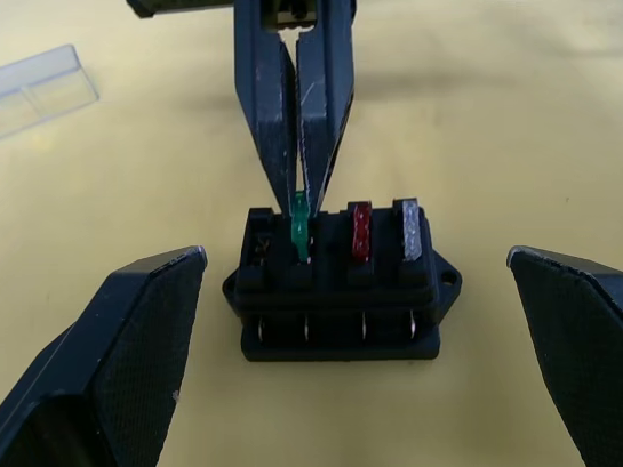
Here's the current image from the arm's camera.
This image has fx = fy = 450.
Compared with the spot at pixel (401, 111), is the spot at pixel (439, 302) farther from the camera? (yes/no)
no

Which of the spot at pixel (241, 88) and the spot at pixel (608, 97) is at the greater distance from the camera?
the spot at pixel (608, 97)

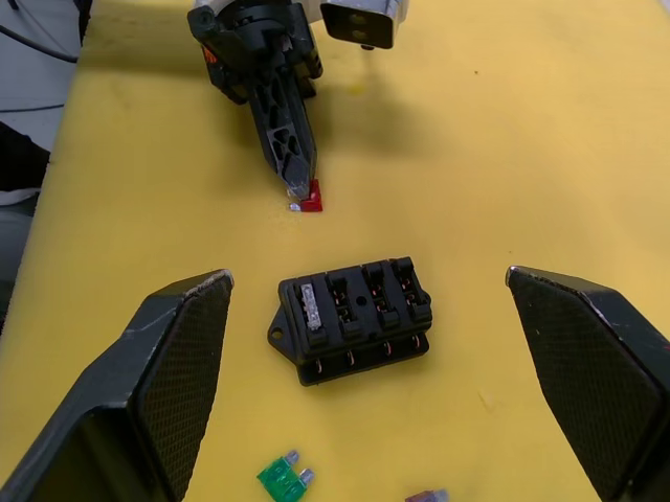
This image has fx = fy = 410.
Compared with the spot at pixel (353, 68), is the spot at pixel (90, 112) farther from the camera? (yes/no)
no

Which of the spot at pixel (339, 145) and the spot at pixel (623, 378) is at the greater distance from the camera?
the spot at pixel (339, 145)

